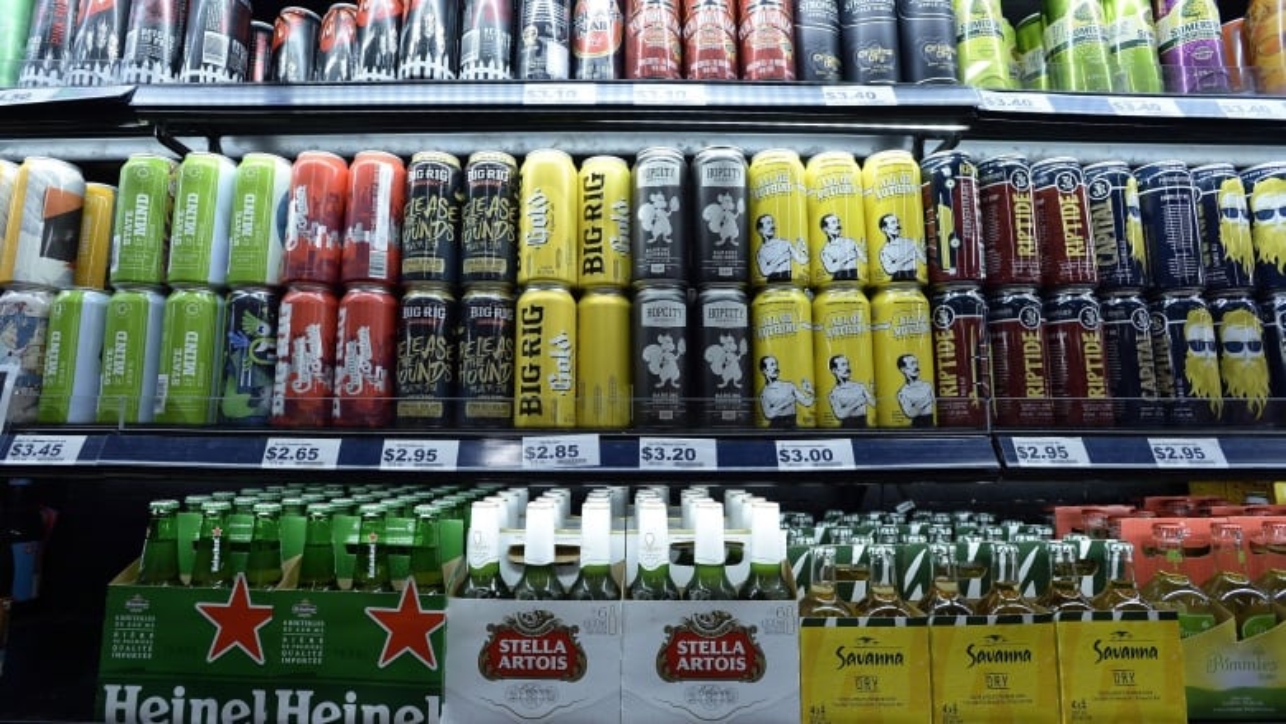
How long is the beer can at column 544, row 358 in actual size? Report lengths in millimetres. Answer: About 157 millimeters.
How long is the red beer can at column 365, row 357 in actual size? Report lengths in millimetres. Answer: About 158 millimeters.
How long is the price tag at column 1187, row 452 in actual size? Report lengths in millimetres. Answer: About 85 millimeters.
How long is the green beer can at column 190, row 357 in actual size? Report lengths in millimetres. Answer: About 151 millimeters.
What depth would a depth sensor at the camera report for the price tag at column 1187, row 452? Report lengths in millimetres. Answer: About 943 millimeters.
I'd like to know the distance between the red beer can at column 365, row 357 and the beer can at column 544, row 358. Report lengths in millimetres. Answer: About 201 millimeters.
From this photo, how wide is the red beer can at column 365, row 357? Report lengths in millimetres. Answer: About 68 millimeters.
